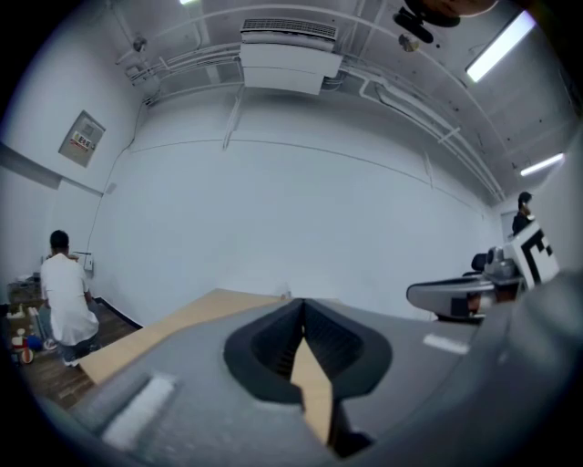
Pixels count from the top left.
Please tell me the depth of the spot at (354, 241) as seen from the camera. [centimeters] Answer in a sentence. The camera is separated from the spot at (354, 241) by 109.0 cm.
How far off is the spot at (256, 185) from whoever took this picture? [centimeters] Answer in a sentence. In camera coordinates, the spot at (256, 185) has a depth of 105.2 cm.
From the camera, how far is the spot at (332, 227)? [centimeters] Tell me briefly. The spot at (332, 227) sits 108.1 cm from the camera.
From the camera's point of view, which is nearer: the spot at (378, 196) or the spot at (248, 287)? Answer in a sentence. Comparing how far the spot at (378, 196) and the spot at (248, 287) are from the camera, the nearer is the spot at (248, 287).
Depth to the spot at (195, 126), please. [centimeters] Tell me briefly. The spot at (195, 126) sits 105.2 cm from the camera.
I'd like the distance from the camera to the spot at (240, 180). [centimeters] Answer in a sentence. The distance between the lens and the spot at (240, 180) is 104.1 cm.
